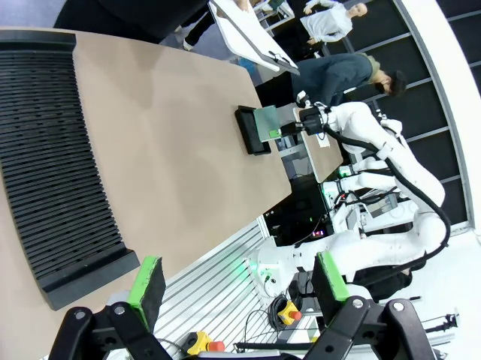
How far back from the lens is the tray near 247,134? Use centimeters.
94.0 centimeters
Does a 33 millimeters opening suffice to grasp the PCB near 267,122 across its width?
no
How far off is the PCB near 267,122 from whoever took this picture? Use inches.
37.8 inches
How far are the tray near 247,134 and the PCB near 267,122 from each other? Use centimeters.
8.8 centimeters
